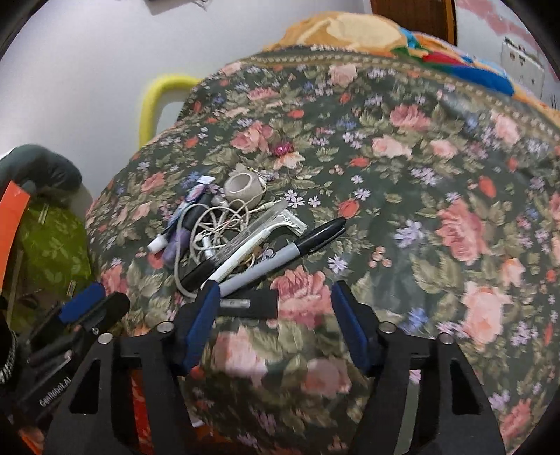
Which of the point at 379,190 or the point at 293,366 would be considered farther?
the point at 379,190

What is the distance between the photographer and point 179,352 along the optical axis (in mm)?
66

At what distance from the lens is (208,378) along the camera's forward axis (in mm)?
145

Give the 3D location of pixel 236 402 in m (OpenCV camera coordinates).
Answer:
(-0.031, 0.142, 0.135)

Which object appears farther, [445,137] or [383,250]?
[445,137]

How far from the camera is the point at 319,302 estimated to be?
0.504 ft

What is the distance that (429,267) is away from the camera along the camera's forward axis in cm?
13.5

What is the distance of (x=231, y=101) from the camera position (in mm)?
361

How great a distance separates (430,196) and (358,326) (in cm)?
15.9

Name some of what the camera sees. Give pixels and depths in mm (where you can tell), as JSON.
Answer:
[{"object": "flat black card", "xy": [252, 301], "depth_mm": 166}, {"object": "grey marker", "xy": [280, 259], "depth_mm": 171}, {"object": "orange box", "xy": [11, 217]}, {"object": "white pen", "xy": [242, 256], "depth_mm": 178}]

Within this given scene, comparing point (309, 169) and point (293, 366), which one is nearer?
point (293, 366)

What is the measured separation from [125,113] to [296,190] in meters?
0.947

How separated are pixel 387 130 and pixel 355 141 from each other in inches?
1.99

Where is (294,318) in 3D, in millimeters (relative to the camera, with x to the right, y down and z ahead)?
(16, 65, 153)

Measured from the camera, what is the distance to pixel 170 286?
20.4 centimetres

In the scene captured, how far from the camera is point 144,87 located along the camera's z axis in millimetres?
679

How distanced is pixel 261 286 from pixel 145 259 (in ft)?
0.463

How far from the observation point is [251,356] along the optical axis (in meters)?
0.143
